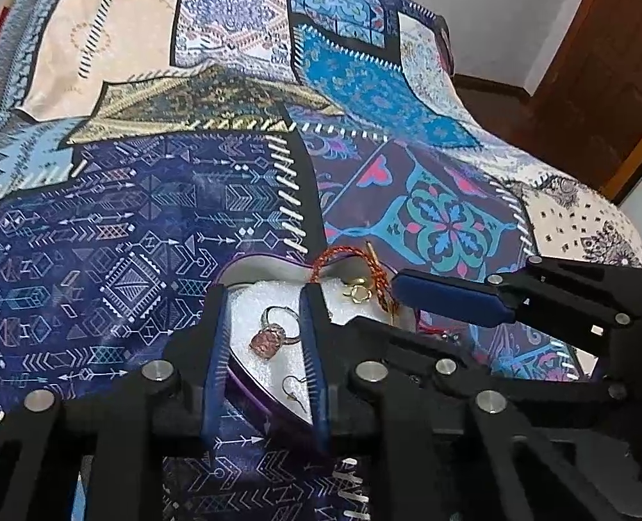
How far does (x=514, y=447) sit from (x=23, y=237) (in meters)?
0.236

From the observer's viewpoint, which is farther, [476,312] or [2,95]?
[2,95]

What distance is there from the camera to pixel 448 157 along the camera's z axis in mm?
331

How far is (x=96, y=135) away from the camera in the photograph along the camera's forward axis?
0.767ft

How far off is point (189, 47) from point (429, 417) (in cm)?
49.9

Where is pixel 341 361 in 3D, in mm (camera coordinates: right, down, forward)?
(5, 23, 88)

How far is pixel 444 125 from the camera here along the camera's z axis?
535 mm

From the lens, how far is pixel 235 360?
0.499ft

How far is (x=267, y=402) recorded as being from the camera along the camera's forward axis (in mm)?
146

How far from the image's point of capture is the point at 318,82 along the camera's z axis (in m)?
0.483

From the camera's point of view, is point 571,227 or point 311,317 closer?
point 311,317

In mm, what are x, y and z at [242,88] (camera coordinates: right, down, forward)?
(-67, -149, 314)

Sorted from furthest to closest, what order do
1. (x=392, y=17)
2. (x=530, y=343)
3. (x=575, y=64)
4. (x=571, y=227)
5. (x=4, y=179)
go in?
(x=575, y=64), (x=392, y=17), (x=571, y=227), (x=530, y=343), (x=4, y=179)

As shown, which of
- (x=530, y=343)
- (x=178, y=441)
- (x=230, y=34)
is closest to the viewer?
(x=178, y=441)

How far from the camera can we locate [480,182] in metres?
0.322

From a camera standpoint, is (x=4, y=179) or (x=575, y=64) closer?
(x=4, y=179)

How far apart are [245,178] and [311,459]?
158 mm

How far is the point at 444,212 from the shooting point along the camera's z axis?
0.272 meters

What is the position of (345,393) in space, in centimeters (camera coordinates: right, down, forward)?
(0.6, 2.8, 7.9)

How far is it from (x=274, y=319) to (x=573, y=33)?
2.267 m

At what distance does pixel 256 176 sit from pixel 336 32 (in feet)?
1.566

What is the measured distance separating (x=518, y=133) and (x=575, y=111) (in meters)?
0.364

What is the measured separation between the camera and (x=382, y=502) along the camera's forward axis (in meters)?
0.055
